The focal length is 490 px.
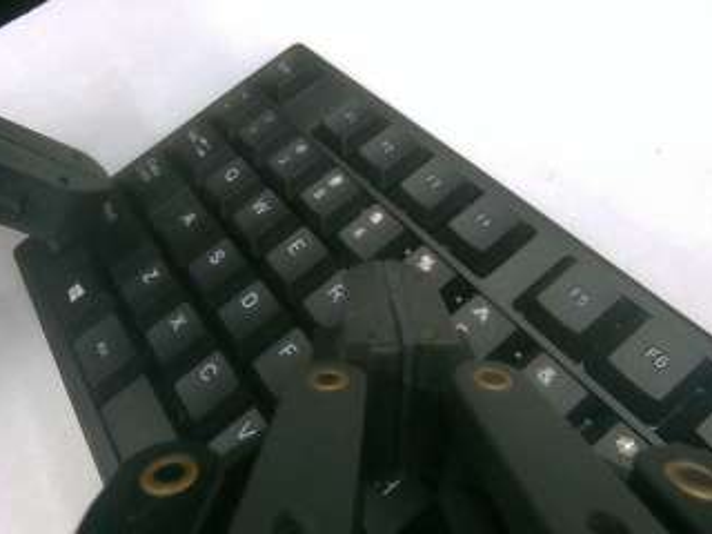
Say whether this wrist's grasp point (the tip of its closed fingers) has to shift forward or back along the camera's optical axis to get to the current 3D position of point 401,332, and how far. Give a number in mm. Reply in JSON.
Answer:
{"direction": "back", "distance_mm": 35}

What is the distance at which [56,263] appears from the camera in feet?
0.491

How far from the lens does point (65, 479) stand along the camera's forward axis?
13.2 cm

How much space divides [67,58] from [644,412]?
286 millimetres

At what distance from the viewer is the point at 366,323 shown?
8.0 centimetres

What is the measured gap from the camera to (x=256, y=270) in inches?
5.33

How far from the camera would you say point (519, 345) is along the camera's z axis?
0.355 feet

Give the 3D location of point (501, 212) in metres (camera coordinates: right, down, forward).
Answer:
(0.037, -0.014, 0.124)

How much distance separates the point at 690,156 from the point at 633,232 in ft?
0.109

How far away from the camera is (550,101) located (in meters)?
0.169

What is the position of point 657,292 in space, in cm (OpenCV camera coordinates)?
(7.9, 0.7, 13.0)

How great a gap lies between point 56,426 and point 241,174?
94mm

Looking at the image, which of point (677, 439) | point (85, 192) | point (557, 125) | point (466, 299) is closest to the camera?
point (677, 439)

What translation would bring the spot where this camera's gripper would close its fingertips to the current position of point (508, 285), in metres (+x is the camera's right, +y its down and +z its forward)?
(0.032, -0.002, 0.005)

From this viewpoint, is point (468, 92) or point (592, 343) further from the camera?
point (468, 92)

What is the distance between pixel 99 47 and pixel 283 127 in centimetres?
15.4

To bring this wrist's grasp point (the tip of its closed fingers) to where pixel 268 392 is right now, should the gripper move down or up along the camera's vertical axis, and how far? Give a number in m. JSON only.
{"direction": "down", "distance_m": 0.024}

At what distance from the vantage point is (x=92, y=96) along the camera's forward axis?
222 millimetres

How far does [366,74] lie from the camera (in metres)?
0.194

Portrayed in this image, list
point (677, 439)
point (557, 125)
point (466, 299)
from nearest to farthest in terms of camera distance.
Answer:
point (677, 439) < point (466, 299) < point (557, 125)

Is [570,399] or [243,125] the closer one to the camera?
[570,399]

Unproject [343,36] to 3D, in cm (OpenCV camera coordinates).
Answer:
(-0.5, -10.0, 20.8)

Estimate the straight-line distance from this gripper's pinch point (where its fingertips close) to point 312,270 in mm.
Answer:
23

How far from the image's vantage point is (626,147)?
0.505 feet

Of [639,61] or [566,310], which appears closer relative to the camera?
[566,310]

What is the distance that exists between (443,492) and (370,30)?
190mm

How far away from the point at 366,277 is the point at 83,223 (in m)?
0.107
